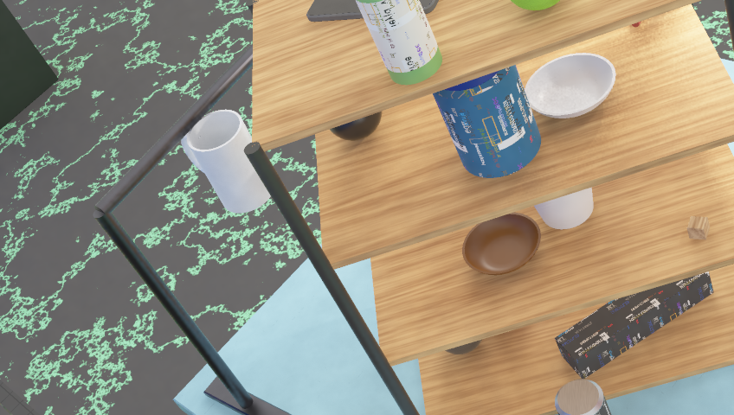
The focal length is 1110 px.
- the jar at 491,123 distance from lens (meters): 1.1
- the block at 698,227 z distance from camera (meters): 1.2
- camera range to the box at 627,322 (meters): 1.3
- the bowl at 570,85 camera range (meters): 1.2
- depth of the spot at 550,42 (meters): 1.0
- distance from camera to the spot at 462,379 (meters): 1.4
